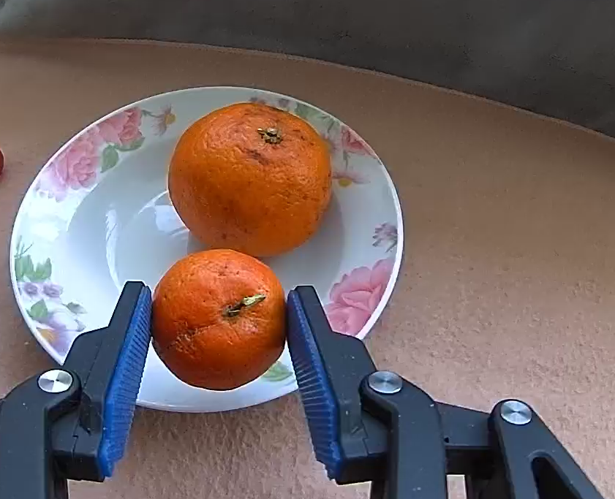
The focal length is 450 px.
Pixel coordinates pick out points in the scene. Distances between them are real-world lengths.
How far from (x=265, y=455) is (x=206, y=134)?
0.444 ft

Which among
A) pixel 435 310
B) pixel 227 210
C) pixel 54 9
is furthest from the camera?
pixel 54 9

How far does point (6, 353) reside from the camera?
0.177m

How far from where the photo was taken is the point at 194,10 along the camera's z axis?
26.8cm

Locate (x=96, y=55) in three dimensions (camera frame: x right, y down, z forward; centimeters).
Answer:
(-16.3, -15.3, 30.4)

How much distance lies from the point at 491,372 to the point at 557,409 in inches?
1.61

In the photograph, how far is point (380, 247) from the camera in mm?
195

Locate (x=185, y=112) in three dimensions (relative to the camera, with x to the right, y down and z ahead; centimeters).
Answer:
(-6.9, -7.9, 24.4)

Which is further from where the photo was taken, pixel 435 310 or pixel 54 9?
pixel 54 9

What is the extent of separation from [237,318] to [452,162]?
18.9 centimetres

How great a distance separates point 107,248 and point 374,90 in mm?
193

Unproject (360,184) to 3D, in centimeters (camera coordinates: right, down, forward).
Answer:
(2.6, -3.1, 21.8)

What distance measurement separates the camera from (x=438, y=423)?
74mm

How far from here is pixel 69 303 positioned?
175mm

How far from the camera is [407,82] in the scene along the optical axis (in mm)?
290

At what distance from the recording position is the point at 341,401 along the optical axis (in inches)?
3.17

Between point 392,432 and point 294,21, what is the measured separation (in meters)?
0.264

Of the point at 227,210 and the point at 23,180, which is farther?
the point at 23,180

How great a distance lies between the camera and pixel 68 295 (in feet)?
0.585

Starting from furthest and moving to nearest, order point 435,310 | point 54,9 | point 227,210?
1. point 54,9
2. point 435,310
3. point 227,210

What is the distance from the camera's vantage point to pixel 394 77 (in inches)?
11.46

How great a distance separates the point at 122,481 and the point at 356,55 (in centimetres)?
27.8

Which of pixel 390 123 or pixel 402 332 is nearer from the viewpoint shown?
pixel 402 332
